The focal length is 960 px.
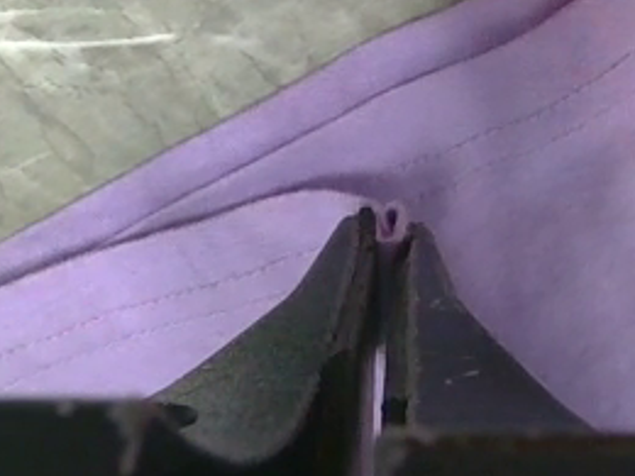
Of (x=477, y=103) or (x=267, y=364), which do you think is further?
(x=477, y=103)

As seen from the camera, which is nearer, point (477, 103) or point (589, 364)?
point (477, 103)

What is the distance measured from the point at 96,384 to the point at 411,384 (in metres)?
0.120

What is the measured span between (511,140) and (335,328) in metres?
0.068

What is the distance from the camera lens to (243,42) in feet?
0.509

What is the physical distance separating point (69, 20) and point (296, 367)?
0.090 meters

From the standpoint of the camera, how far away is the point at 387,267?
12.5 cm

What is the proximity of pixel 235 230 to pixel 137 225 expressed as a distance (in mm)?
18

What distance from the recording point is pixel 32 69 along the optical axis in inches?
6.42

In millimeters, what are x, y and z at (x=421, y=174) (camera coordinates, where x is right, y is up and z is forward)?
(18, 11, 162)

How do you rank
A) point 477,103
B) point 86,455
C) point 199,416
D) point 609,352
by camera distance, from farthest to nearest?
point 609,352 > point 477,103 > point 199,416 > point 86,455

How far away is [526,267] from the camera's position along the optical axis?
6.62 inches

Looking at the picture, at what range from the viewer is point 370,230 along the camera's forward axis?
0.468 feet

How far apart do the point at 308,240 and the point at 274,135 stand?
21 mm

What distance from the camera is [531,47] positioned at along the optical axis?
0.148 metres

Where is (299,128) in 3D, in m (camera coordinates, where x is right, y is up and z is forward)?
(-0.003, 0.019, 0.161)

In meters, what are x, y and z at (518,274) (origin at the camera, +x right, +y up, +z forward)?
(0.036, -0.006, 0.169)

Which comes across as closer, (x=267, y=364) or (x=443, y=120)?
(x=267, y=364)

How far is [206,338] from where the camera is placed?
7.31 inches

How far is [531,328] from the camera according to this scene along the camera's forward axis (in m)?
0.175

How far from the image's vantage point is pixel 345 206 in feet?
0.548

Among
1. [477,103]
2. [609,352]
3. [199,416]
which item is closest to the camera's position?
[199,416]
